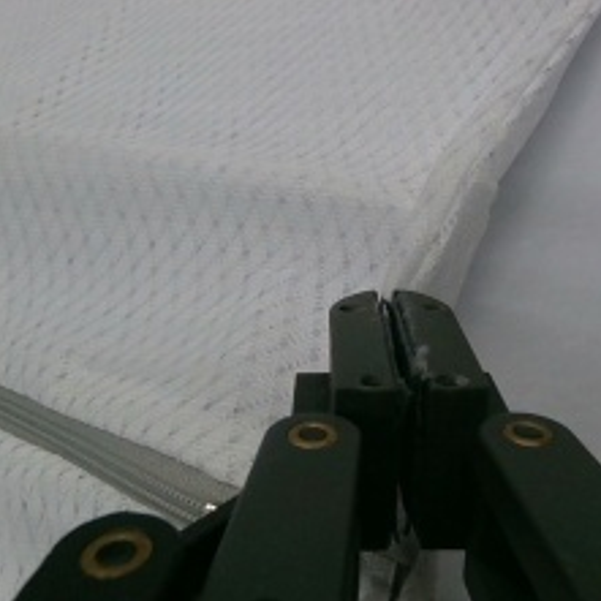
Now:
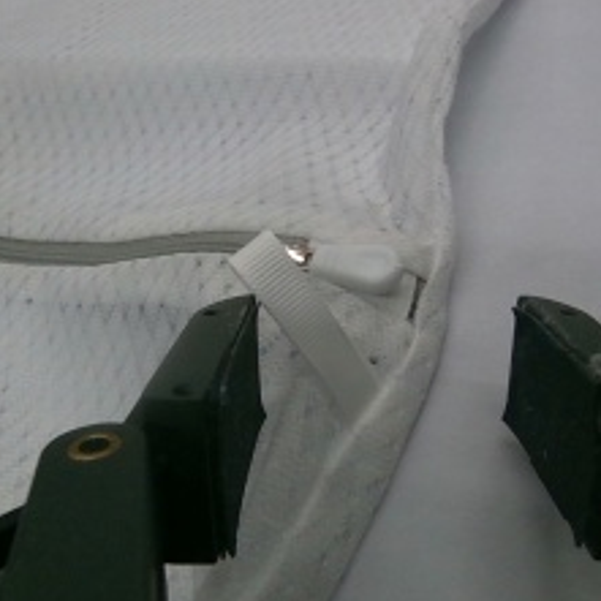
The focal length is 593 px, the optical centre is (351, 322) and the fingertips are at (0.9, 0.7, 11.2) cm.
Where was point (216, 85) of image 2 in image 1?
[193, 196]
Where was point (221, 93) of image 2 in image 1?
[199, 207]
